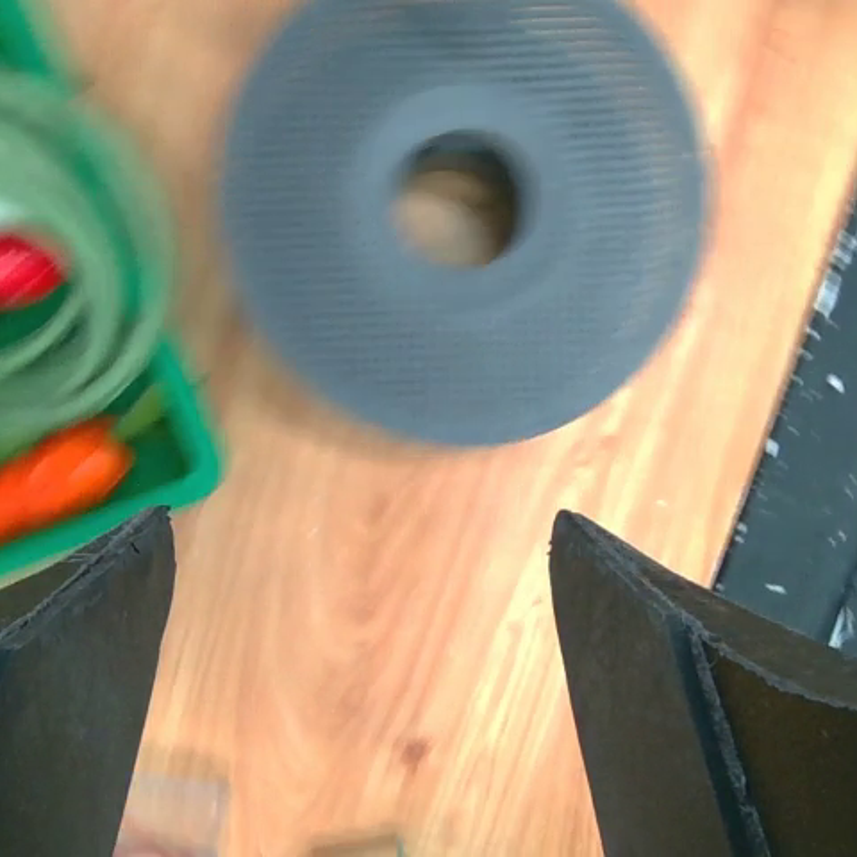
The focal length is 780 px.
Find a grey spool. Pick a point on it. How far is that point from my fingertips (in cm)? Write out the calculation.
Where the fingertips would meet: at (359, 526), depth ≈ 14.9 cm
Grey spool: at (466, 356), depth ≈ 31.3 cm
Ahead = object depth - fingertip depth = 31.3 - 14.9 = 16.4 cm
Right of the fingertips ≈ 4.2 cm
Down from the fingertips ≈ -5.0 cm
Straight-line distance = √(ahead² + right² + down²) = √(16.4² + 4.2² + (-5.0)²) = 17.7 cm
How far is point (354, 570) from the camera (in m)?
0.388
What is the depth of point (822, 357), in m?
0.377
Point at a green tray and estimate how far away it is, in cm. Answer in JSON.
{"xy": [177, 472], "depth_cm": 33.3}
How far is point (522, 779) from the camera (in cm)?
39.6
